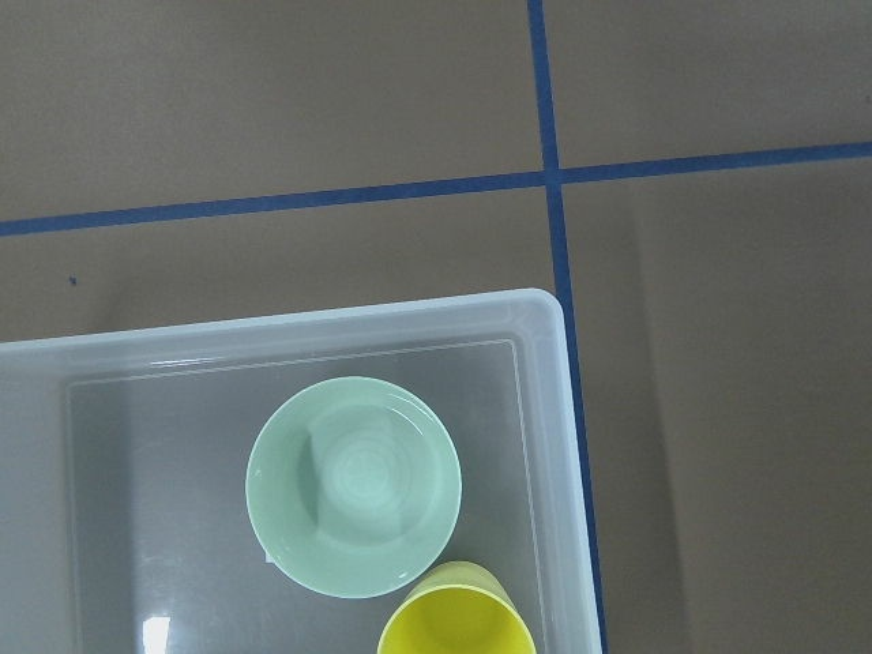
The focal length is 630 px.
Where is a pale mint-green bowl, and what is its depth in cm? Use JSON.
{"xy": [352, 485], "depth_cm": 38.6}
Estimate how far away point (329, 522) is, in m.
0.385
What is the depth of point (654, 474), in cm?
38.3
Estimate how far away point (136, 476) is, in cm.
39.6
